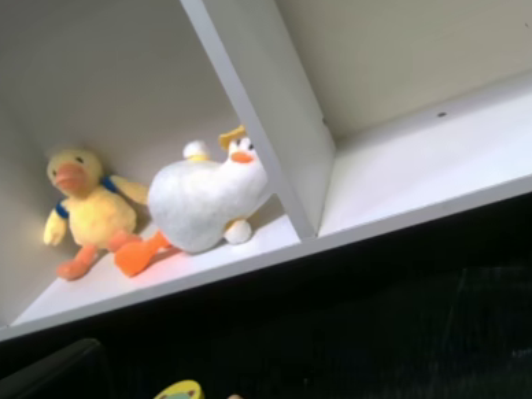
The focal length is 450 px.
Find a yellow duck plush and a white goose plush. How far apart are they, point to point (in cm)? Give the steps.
Yellow duck plush: pixel (95, 211), depth: about 44.8 cm
White goose plush: pixel (207, 194), depth: about 34.4 cm
Difference in the image plane: about 14.0 cm
Depth difference = 44.8 - 34.4 = 10.4 cm
Total distance = sqrt(difference in the image plane^2 + depth difference^2) = sqrt(14.0^2 + 10.4^2) = 17.4 cm
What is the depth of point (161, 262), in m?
0.387
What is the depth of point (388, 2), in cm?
41.5
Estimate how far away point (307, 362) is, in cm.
34.8
